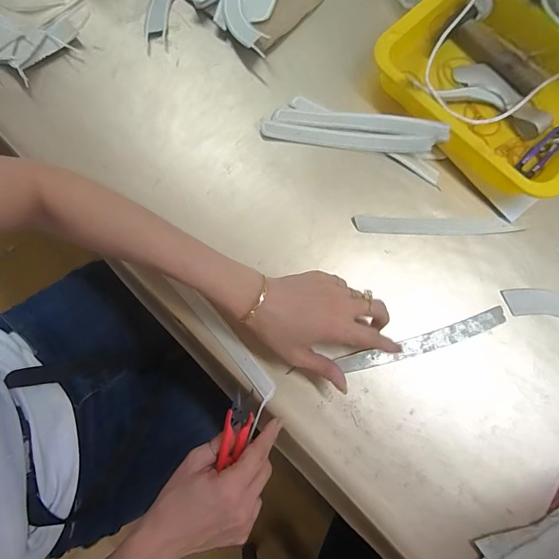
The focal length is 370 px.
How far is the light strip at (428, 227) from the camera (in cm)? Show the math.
Endpoints: (353, 225), (524, 227)
Real size: about 19.2 cm
Apparent size = sqrt((524 - 353)^2 + (227 - 225)^2) = 171 px
Distance from the camera = focal length * real size / apparent size = 370 * 19.2 / 171 = 41.5 cm
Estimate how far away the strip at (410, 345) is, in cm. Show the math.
Endpoints: (341, 369), (506, 315)
Real size: about 18.0 cm
Apparent size = sqrt((506 - 341)^2 + (369 - 315)^2) = 174 px
Distance from the camera = focal length * real size / apparent size = 370 * 18.0 / 174 = 38.3 cm
